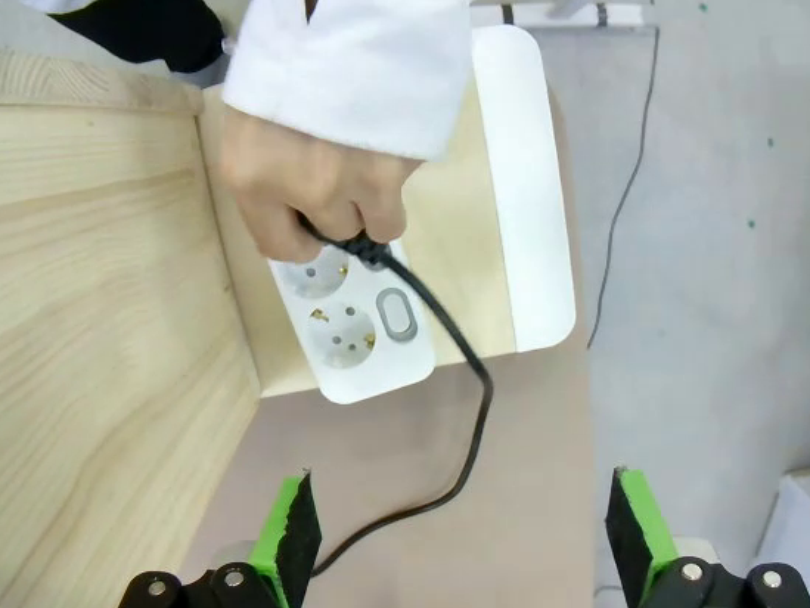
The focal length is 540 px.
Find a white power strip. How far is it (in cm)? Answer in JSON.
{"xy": [357, 319], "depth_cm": 28.3}
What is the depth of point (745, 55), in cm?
114.5
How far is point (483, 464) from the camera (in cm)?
42.7
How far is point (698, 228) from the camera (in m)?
1.303
